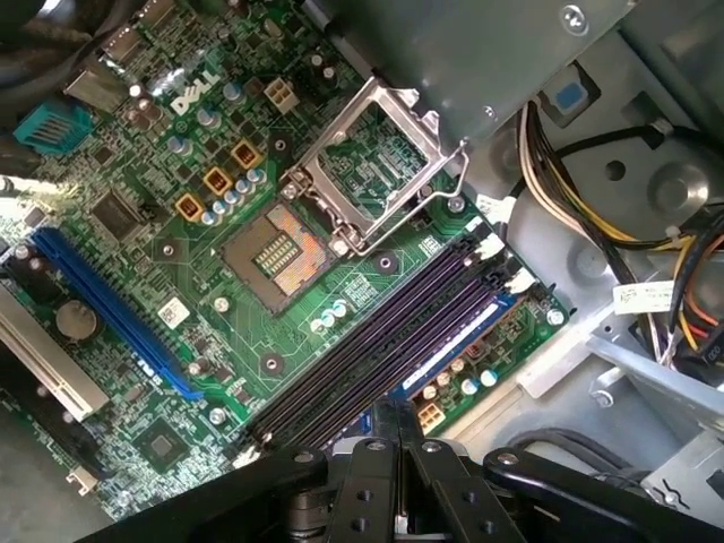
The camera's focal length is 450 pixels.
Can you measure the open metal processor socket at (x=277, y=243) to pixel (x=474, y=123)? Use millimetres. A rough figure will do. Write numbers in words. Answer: One hundred six millimetres
